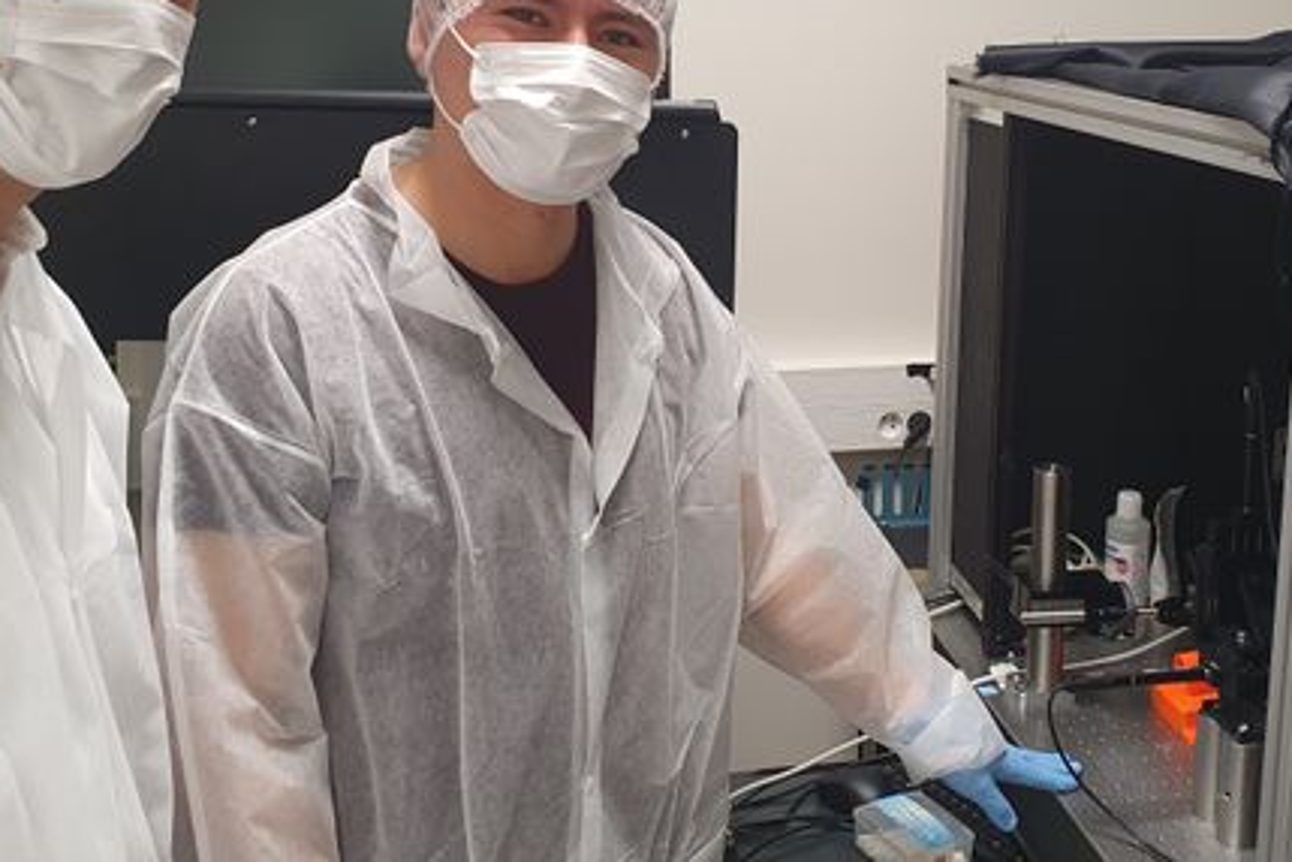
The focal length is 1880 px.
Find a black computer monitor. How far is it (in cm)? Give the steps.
Location: (302, 170)
Edge pixels: (37, 212), (736, 158)
Size in the image = sqrt((736 - 37)^2 + (212 - 158)^2) = 701 px
Physical size: about 61.9 cm
Depth = focal length * physical size / size in the image = 1880 * 61.9 / 701 = 166.0 cm
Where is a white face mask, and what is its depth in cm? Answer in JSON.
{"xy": [64, 76], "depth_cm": 116.6}
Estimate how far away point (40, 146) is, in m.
1.18
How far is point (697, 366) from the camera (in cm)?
168.2
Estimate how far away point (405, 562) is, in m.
1.47
